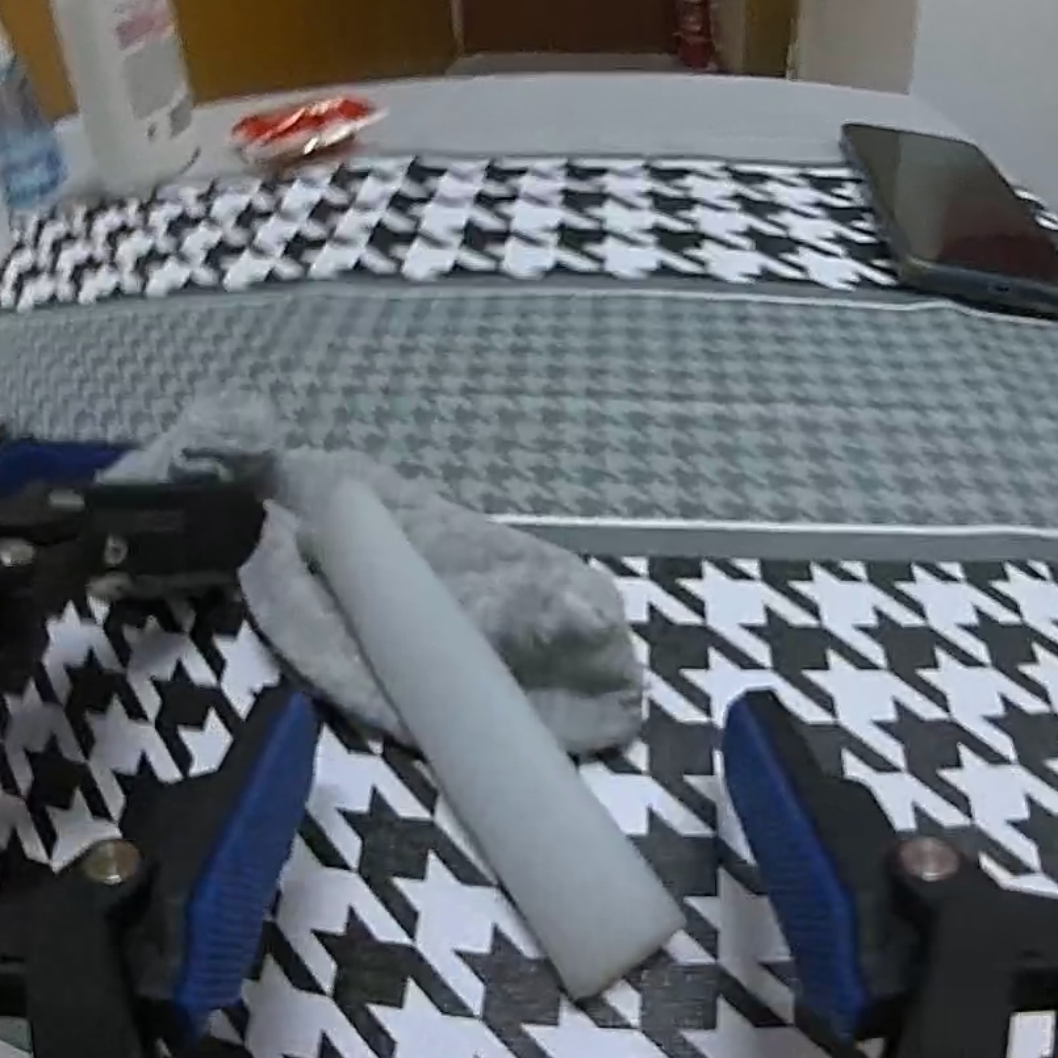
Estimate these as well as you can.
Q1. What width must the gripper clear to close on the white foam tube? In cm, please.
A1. Probably around 2.0 cm.

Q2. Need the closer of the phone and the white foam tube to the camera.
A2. Looks like the white foam tube.

